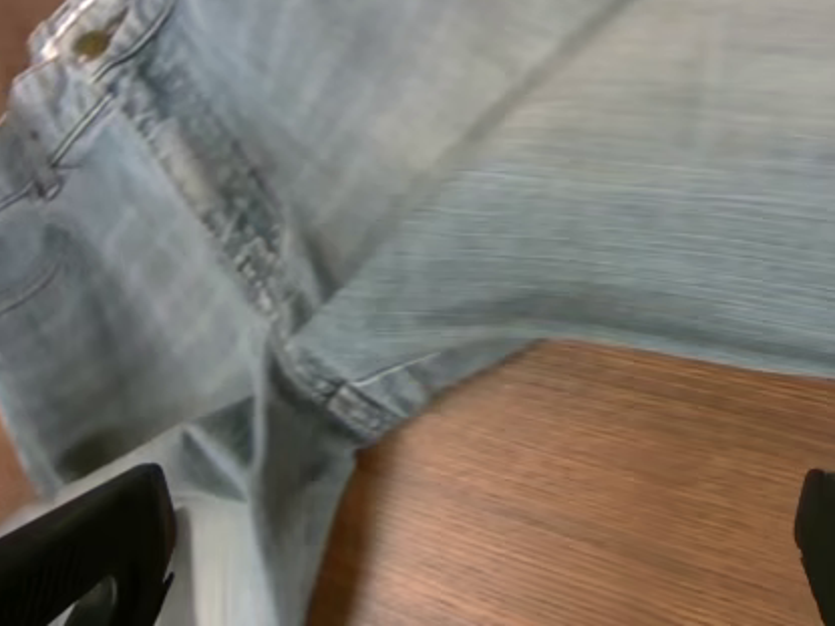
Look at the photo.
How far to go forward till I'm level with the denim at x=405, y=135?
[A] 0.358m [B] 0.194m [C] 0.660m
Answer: [B] 0.194m
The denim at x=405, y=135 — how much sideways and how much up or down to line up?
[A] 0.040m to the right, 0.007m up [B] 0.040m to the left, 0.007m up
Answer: [B] 0.040m to the left, 0.007m up
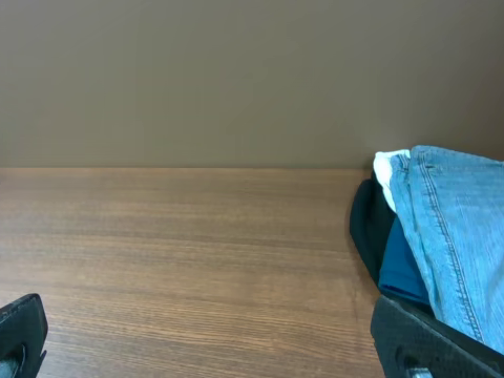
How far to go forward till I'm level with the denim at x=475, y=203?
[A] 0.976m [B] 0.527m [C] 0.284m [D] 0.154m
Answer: [C] 0.284m
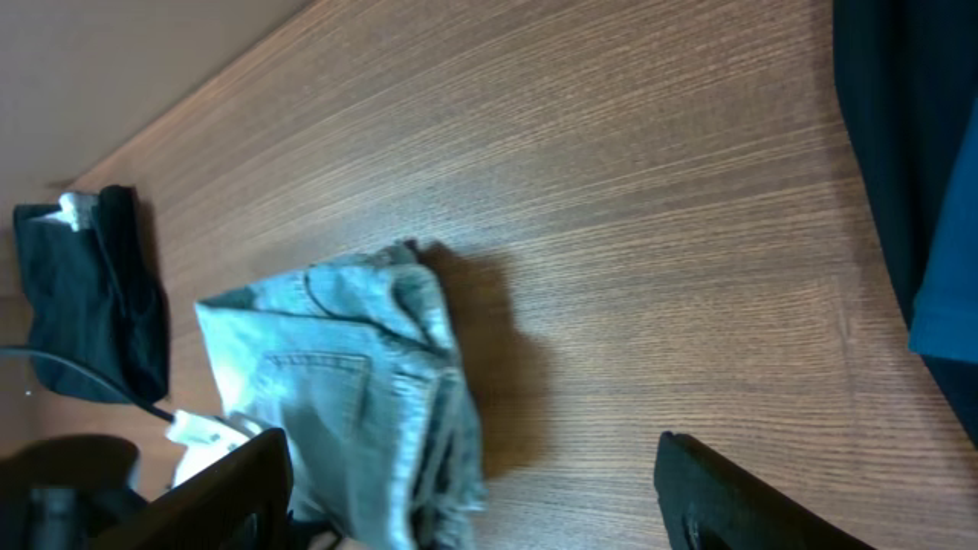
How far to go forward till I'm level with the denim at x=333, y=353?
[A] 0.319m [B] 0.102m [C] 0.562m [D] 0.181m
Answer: [D] 0.181m
